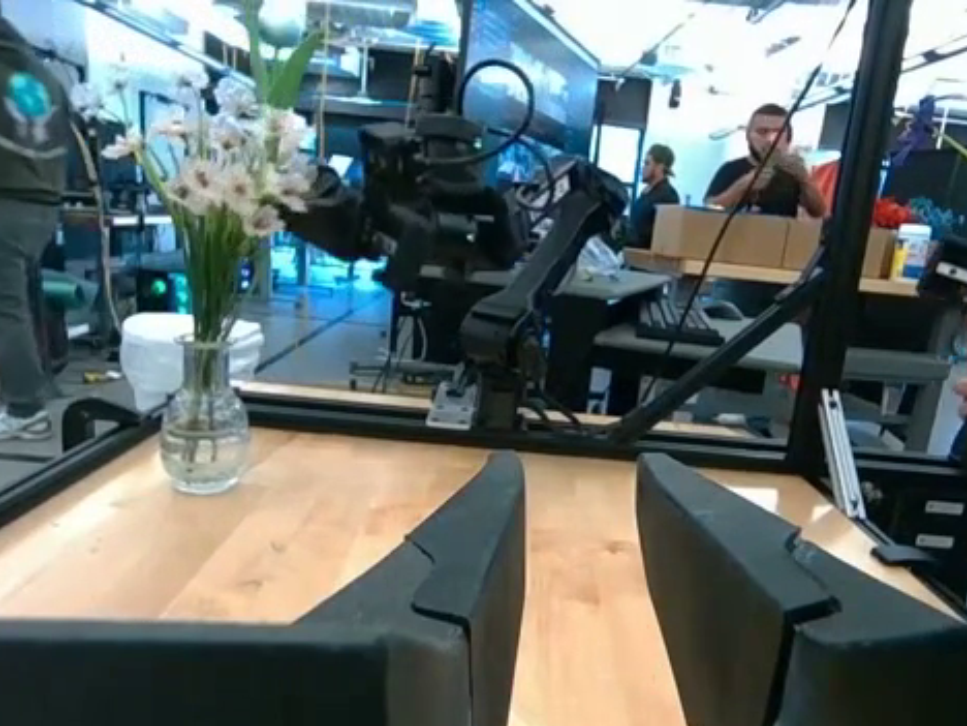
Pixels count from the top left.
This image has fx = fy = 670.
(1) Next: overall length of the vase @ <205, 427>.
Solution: 13.2 centimeters.
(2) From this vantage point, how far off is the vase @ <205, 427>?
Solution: 56.6 centimeters.
